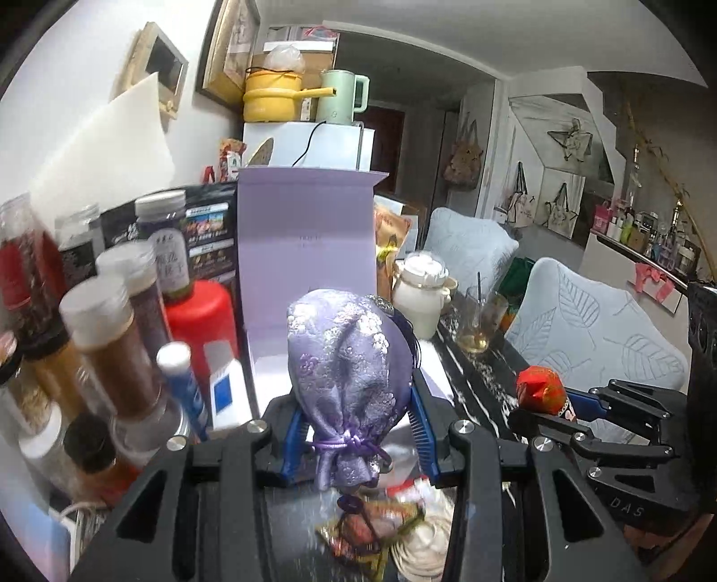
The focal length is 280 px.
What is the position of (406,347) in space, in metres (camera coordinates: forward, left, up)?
(0.105, -0.019, -0.017)

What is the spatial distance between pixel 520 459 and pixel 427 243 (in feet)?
3.279

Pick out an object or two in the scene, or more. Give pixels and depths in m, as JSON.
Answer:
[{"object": "lilac brocade pouch", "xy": [347, 358], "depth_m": 0.089}]

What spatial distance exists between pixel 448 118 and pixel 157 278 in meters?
3.384

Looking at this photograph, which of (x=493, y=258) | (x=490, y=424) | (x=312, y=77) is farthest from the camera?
(x=312, y=77)

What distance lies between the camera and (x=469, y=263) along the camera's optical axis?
78.6 centimetres

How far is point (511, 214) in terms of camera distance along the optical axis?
5.950 ft

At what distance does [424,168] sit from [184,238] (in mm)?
3481

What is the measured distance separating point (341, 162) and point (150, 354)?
3.227 ft

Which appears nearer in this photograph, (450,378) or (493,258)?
(450,378)

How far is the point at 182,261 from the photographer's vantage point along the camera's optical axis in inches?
9.68

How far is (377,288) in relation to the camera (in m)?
0.469

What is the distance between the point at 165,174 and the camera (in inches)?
16.15

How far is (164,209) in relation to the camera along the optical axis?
0.683ft

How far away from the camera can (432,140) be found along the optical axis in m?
2.874

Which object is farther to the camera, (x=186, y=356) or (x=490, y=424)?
(x=490, y=424)

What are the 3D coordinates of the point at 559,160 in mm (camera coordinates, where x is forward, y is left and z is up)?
(1721, -1814, 1278)

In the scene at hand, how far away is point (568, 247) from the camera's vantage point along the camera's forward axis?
1755 millimetres
